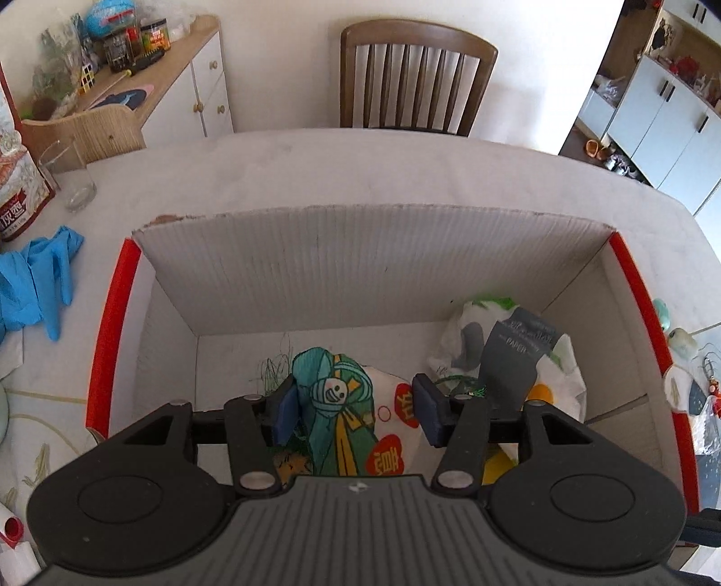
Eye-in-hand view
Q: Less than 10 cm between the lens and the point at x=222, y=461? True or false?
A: False
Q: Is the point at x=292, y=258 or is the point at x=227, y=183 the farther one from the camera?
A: The point at x=227, y=183
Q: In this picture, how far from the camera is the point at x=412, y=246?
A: Approximately 17.5 cm
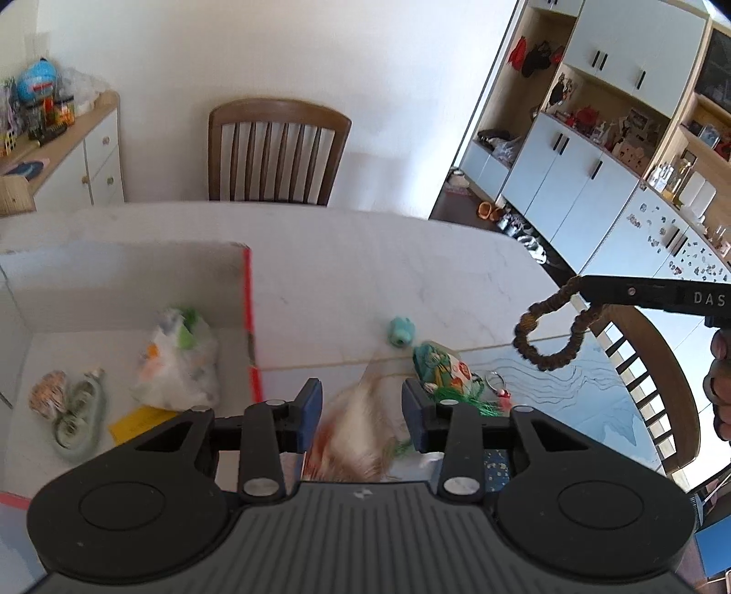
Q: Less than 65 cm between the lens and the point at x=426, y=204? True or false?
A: False
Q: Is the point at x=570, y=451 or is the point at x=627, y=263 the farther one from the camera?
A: The point at x=627, y=263
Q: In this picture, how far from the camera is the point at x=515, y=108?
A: Approximately 258.9 cm
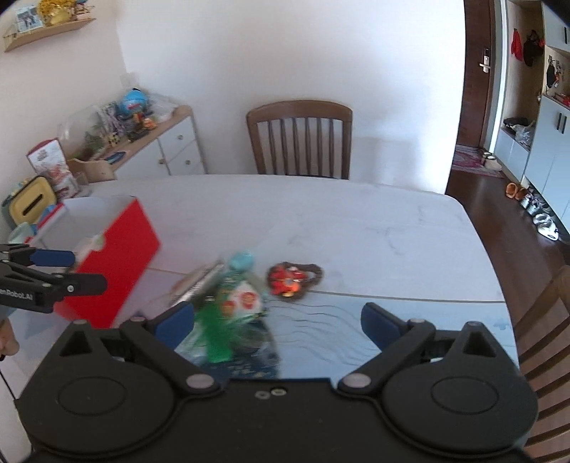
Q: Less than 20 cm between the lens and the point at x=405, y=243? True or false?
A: False
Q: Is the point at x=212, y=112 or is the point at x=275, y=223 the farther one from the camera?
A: The point at x=212, y=112
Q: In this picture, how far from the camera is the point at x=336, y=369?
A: Approximately 27.1 cm
